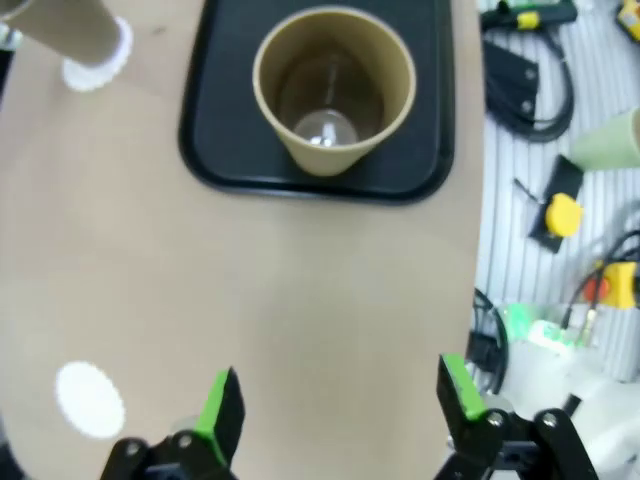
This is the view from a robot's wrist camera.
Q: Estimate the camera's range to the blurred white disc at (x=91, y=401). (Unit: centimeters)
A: About 33.7 centimeters.
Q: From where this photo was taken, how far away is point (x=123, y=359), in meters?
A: About 0.337 meters.
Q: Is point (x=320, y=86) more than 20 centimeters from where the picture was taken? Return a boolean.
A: True
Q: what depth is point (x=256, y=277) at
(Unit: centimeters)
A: About 33.8 centimeters.
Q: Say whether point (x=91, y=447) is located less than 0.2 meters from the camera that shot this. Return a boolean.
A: False
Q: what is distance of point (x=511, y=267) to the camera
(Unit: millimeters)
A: About 494 millimeters.
